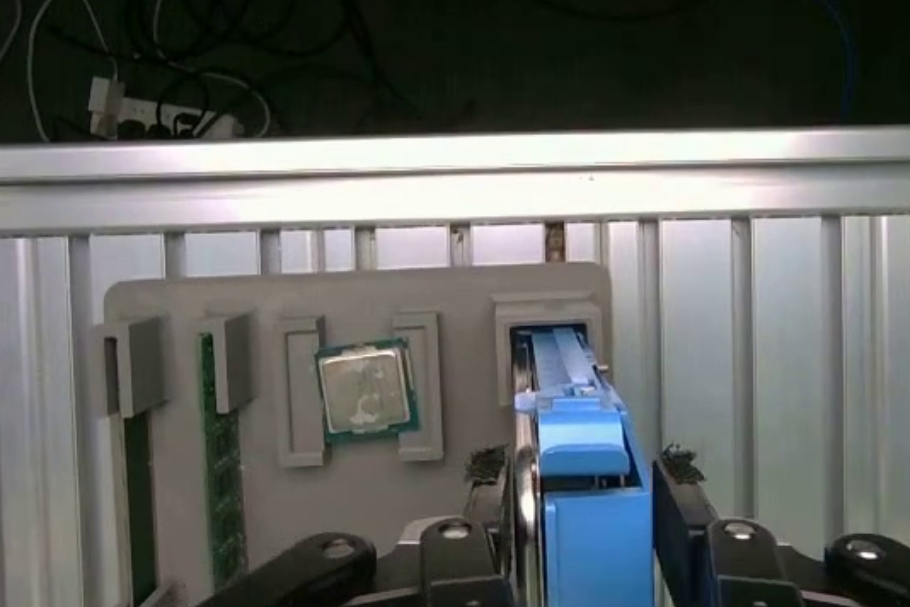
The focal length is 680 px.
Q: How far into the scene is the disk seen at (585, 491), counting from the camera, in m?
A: 0.129
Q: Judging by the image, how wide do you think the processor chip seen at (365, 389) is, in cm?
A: 3.6
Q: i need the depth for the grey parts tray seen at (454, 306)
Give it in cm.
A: 27.7
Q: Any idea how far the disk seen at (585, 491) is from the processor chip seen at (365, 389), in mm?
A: 156
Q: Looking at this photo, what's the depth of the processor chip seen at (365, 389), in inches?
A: 10.4
